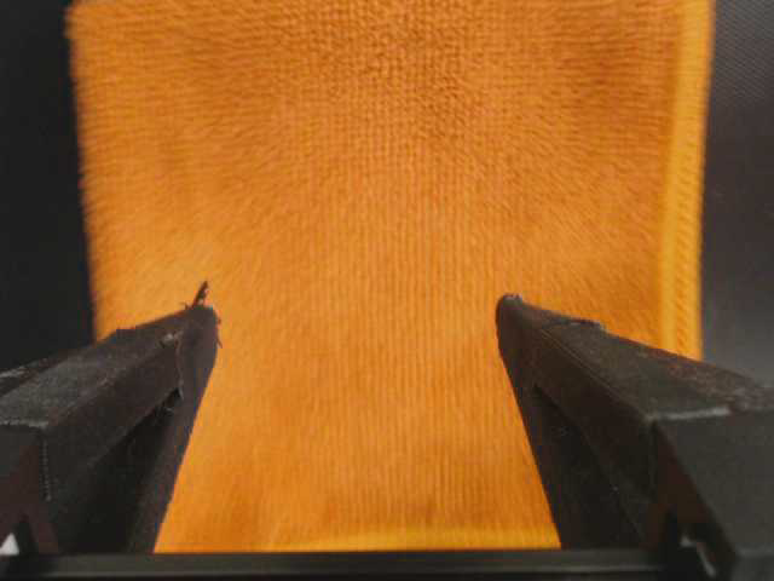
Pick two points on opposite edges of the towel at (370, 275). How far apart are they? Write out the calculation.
Actual size ≈ 15.4 cm
Opposite edges: (93, 275), (698, 275)
Size in pixels = 698 - 93 = 605 px
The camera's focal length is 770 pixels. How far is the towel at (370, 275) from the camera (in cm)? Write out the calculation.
Distance = focal length · actual size / size in pixels = 770 · 15.4 / 605 = 19.6 cm
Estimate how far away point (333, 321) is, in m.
0.196
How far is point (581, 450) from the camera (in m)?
0.124
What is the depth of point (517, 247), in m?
0.192
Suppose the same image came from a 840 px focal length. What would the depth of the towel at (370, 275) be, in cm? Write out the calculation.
Distance = focal length · actual size / size in pixels = 840 · 15.4 / 605 = 21.4 cm
